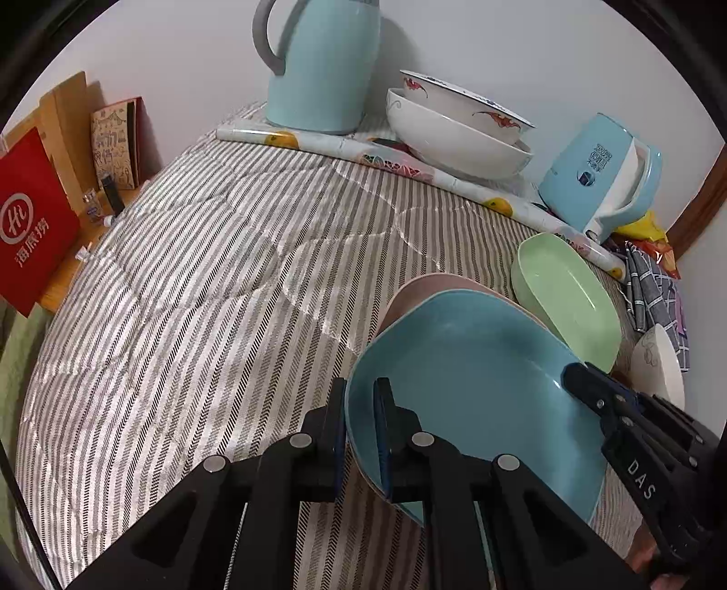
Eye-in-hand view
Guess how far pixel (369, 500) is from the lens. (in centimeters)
11.8 cm
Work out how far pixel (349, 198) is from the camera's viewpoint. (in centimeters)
23.2 cm
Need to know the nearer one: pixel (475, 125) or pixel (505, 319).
pixel (505, 319)
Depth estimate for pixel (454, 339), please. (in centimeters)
15.7 cm
